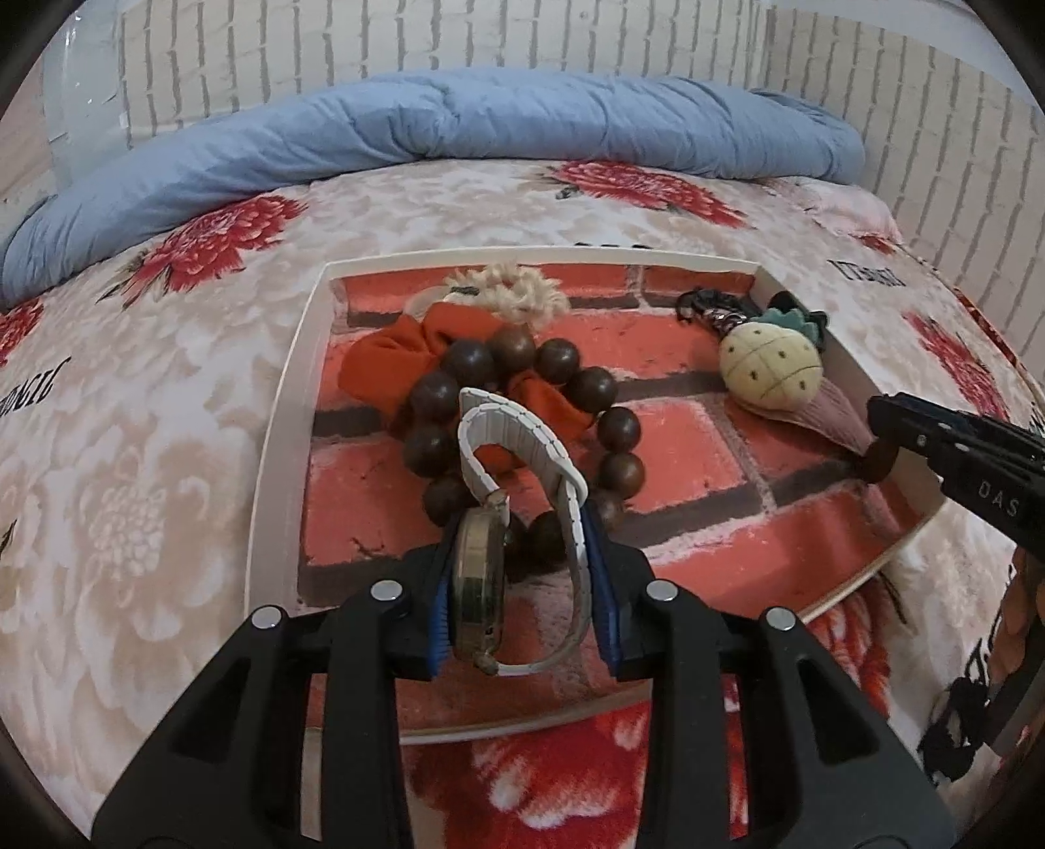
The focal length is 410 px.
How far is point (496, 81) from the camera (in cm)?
49.2
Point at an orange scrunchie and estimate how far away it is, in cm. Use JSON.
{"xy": [383, 366], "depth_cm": 14.8}
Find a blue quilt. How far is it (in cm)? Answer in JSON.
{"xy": [469, 113], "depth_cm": 45.7}
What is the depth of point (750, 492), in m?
0.165
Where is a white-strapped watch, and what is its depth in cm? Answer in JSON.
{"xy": [491, 420], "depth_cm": 12.8}
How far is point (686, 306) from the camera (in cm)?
26.4
